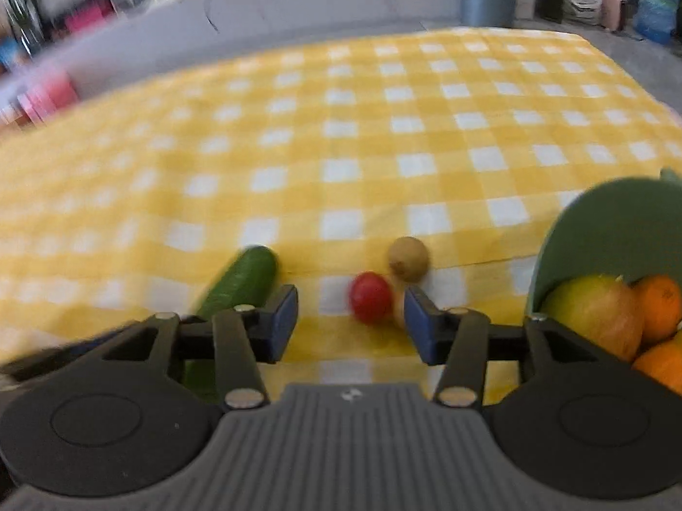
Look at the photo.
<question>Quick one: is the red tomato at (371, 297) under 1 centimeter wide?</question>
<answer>no</answer>
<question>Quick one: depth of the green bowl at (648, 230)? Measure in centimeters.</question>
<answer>15.5 centimeters.</answer>
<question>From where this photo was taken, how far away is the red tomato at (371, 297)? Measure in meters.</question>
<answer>Its depth is about 0.194 meters.</answer>
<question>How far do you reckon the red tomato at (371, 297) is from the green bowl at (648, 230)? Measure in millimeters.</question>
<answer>My estimate is 167 millimeters.</answer>
